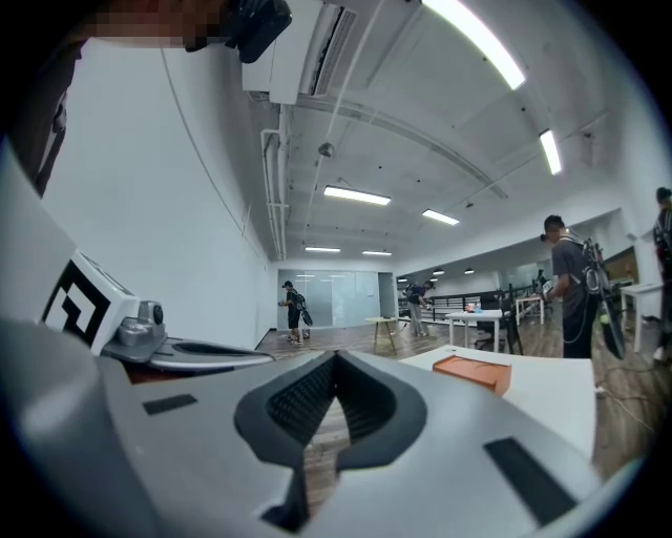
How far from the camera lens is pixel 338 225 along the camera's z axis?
16.568ft

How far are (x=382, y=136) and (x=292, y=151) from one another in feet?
4.99

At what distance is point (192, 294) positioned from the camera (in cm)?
101.2

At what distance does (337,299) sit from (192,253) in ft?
16.26

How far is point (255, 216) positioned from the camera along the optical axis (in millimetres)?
2939

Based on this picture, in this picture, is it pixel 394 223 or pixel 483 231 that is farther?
pixel 394 223

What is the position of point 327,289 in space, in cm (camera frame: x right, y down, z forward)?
(-40.3, 60.1, 569.2)

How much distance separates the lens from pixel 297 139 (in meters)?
2.05

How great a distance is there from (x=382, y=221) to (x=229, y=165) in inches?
171.03

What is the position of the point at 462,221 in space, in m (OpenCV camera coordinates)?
(3.688, -1.538, 3.879)

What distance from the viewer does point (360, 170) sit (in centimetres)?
281.7

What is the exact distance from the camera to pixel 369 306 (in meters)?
5.80

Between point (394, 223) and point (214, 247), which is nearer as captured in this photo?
point (214, 247)

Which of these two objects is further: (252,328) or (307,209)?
(307,209)

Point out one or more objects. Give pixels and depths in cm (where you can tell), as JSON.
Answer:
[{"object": "orange box", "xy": [473, 371], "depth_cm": 36.0}, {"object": "table", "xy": [546, 392]}]

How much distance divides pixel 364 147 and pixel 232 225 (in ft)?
7.94

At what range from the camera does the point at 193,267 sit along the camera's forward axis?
1030 mm

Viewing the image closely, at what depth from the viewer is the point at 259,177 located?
96.77 inches
